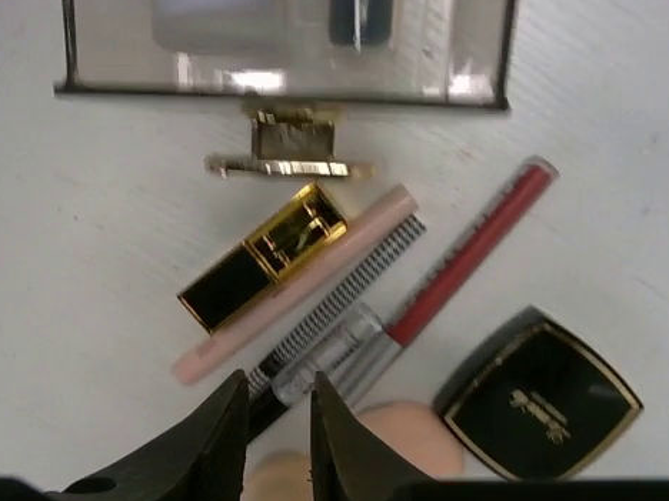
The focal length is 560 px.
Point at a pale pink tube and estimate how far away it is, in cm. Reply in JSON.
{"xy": [379, 220], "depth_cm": 22.8}
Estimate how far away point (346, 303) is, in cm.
24.4
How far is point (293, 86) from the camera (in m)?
0.225
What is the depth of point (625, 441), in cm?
25.4
